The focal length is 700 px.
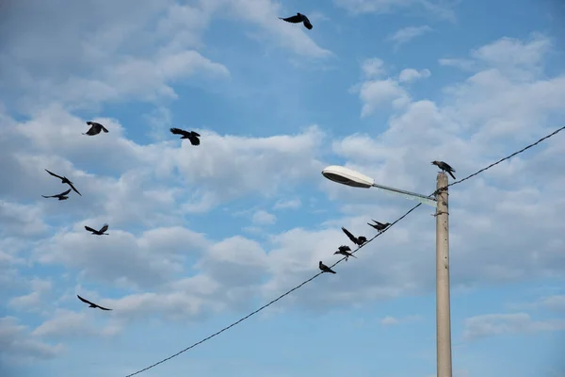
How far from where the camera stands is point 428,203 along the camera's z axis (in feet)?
33.7

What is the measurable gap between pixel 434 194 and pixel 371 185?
0.97 metres

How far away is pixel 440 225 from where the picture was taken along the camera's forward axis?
32.6ft

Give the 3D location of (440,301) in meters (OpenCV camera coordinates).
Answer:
(2.11, 1.50, 9.42)

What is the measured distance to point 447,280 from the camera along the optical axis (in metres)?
9.54

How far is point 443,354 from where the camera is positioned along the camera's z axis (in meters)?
9.13

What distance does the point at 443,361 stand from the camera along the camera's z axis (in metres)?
9.11

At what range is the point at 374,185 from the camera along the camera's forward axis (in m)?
10.6

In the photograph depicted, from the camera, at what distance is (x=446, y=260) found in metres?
9.65

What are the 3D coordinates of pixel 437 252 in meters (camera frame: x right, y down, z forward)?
(2.15, 0.88, 9.77)

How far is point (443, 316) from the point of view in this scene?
367 inches

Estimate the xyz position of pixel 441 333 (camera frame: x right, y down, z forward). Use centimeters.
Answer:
(209, 190, 927)

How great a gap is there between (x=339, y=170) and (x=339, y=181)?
28cm

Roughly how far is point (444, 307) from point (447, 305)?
53mm

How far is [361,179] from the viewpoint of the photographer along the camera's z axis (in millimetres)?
10656
